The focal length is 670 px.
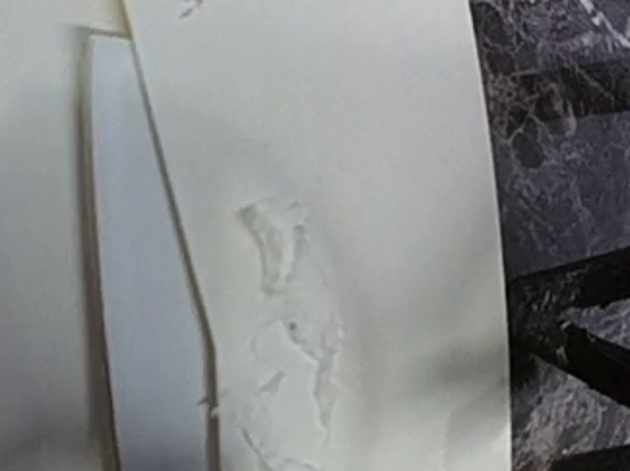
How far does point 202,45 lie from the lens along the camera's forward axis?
0.337ft

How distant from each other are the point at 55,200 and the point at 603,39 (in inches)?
7.70

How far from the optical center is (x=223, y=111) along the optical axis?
0.10 m

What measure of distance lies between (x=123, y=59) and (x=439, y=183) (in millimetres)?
76

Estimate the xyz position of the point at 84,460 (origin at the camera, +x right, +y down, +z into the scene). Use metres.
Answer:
(-0.033, 0.033, 0.089)

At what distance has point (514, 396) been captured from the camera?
0.548ft

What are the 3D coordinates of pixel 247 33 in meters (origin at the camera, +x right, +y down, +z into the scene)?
(-0.011, -0.034, 0.109)

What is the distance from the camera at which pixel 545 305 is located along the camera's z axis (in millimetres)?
153

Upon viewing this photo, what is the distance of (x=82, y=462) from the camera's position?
8.9cm

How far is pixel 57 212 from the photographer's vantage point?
87mm

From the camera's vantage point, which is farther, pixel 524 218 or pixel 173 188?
pixel 524 218

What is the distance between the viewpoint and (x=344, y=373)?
123 millimetres

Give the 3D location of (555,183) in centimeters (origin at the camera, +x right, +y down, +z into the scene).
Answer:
(6.8, -1.5, 18.1)

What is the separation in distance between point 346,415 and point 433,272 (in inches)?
1.45

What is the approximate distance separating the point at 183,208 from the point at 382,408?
2.35 inches

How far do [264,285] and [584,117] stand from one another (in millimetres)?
134

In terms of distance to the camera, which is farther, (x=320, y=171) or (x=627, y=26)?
(x=627, y=26)

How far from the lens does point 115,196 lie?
9.3 centimetres

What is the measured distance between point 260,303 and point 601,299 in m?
0.09

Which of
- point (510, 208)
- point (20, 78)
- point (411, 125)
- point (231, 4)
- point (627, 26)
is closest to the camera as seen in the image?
point (20, 78)

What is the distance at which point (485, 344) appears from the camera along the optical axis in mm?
155

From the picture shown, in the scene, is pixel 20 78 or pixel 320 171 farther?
pixel 320 171

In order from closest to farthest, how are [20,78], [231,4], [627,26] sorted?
[20,78] → [231,4] → [627,26]
